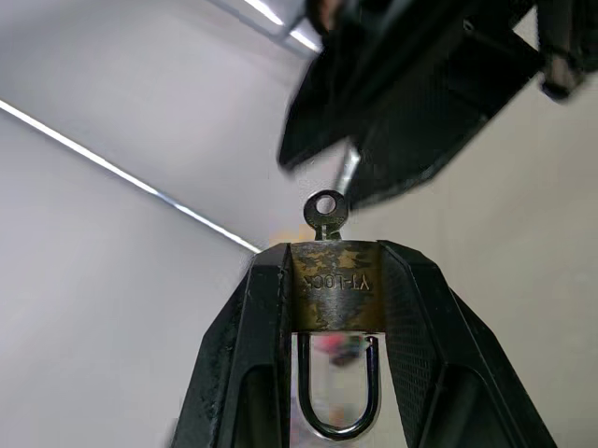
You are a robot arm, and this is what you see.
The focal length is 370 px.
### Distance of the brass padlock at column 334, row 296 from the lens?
9.4 centimetres.

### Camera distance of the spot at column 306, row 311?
9.4 centimetres.

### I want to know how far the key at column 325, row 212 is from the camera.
10.5 centimetres.

